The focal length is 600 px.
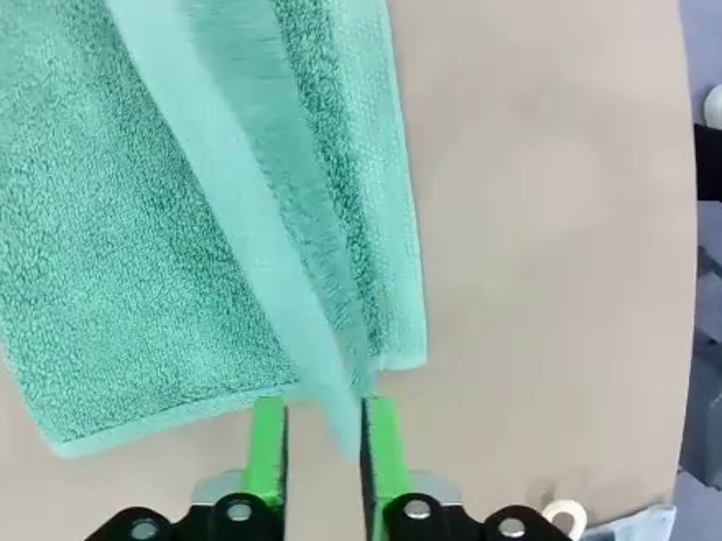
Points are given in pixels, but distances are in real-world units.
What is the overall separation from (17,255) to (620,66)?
0.775 ft

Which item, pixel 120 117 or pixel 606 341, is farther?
pixel 606 341

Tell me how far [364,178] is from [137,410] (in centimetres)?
12.2

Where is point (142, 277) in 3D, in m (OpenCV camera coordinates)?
(-0.078, 0.002, 0.202)

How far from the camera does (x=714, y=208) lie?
4.004ft

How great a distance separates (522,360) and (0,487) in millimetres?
239

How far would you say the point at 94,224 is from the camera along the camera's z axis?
195 mm

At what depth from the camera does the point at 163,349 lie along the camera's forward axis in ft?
0.69

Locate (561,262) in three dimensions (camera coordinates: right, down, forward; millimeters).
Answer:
(78, -4, 224)

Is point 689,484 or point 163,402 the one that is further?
point 689,484

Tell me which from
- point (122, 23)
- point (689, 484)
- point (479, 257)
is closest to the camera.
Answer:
point (122, 23)

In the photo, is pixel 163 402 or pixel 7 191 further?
pixel 163 402

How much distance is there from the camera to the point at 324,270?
208 mm

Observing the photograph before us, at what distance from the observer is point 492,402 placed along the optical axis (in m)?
0.24

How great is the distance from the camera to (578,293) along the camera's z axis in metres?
0.23

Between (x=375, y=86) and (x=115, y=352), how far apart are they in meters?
0.14

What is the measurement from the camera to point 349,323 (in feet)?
0.71

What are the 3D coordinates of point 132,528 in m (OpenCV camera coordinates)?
(-0.040, 0.045, 0.092)

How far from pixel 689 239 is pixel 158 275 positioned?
216 mm

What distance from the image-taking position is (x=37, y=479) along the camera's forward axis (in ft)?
0.74

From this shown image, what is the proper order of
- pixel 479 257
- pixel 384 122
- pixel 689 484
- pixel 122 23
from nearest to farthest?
1. pixel 122 23
2. pixel 384 122
3. pixel 479 257
4. pixel 689 484

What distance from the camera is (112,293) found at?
0.20 metres

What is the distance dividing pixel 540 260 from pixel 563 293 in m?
0.02
